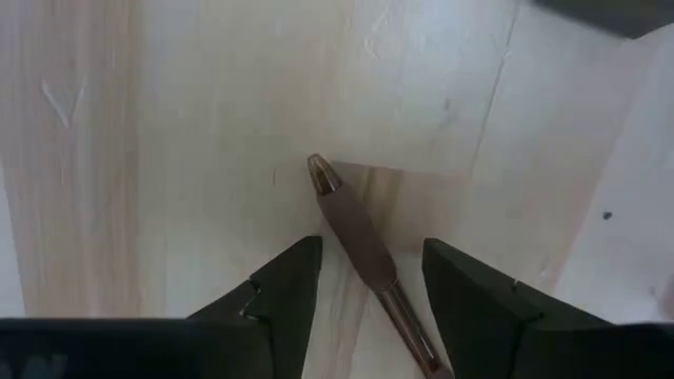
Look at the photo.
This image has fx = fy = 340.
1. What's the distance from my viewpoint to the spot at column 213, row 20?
Roughly 7.7 cm.
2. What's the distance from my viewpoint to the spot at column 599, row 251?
Roughly 11.1 cm.
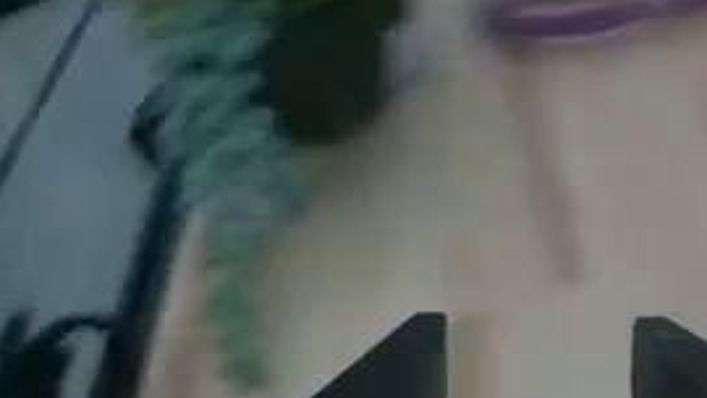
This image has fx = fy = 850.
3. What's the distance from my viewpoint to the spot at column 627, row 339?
Roughly 20.2 cm.
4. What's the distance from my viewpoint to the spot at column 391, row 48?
Roughly 30.1 cm.
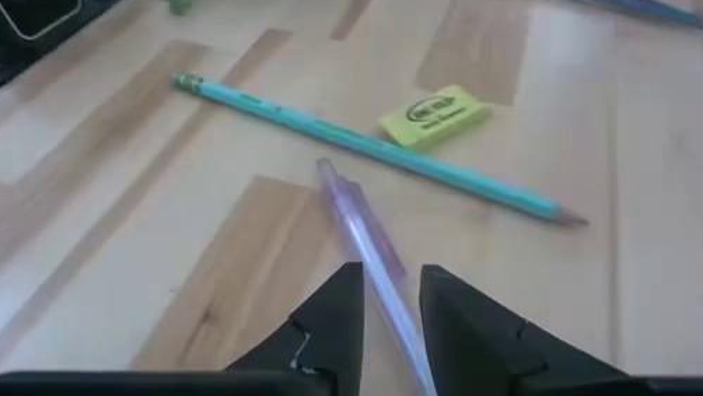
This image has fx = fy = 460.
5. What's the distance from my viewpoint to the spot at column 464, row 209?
Roughly 16.8 cm.
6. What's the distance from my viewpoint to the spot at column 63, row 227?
Roughly 16.5 cm.
